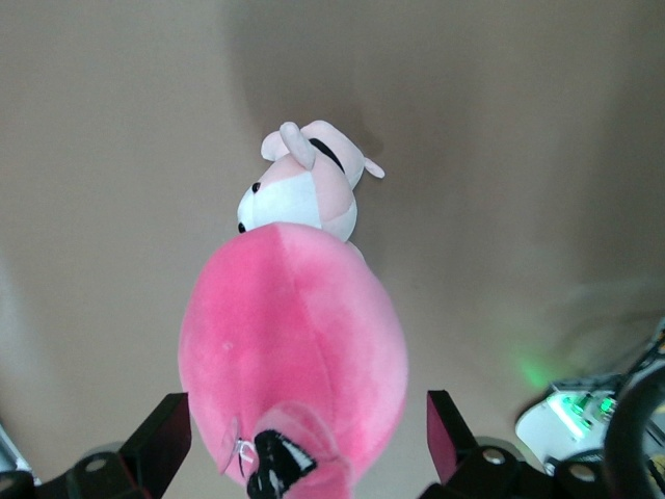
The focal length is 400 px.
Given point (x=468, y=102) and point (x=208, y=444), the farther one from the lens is point (x=468, y=102).
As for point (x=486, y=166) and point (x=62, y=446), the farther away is point (x=62, y=446).
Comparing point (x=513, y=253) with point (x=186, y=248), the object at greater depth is point (x=513, y=253).
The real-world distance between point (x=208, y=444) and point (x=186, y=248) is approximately 393 mm.
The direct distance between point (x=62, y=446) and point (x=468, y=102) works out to 821 mm.
